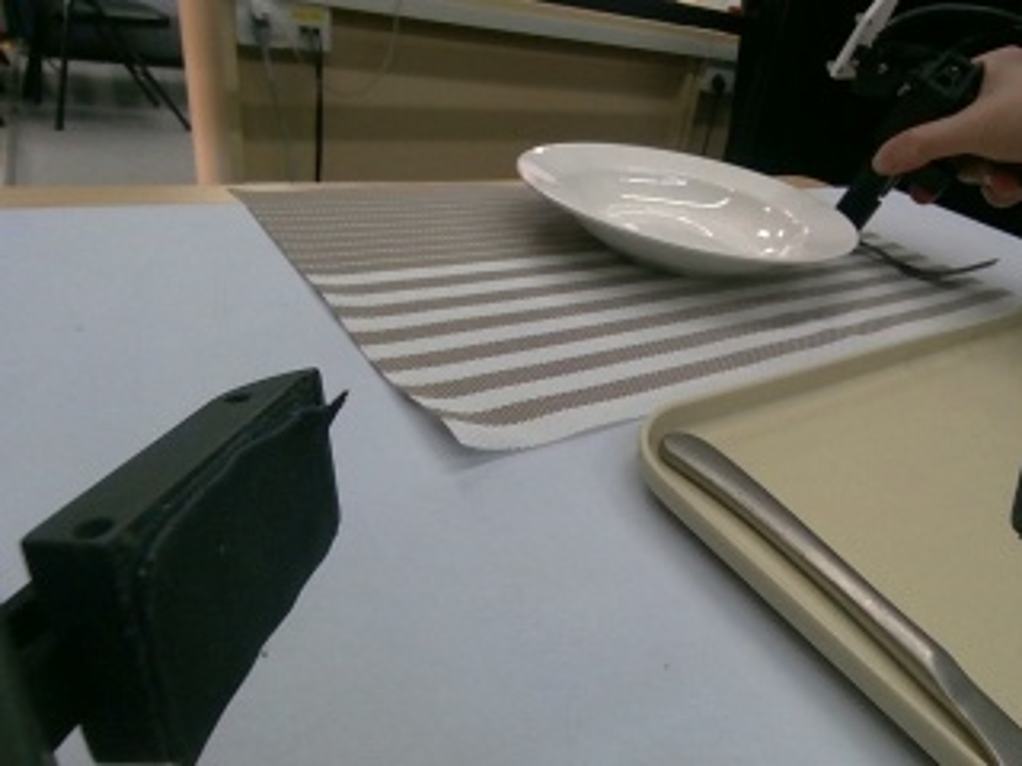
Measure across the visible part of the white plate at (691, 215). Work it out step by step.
Real size ≈ 19.2 cm
Edge pixels: (524, 181), (853, 247)
Size in pixels = √((853 − 524)² + (247 − 181)²) = 336 px
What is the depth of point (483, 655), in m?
0.17
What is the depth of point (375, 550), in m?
0.19
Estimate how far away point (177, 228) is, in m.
0.34
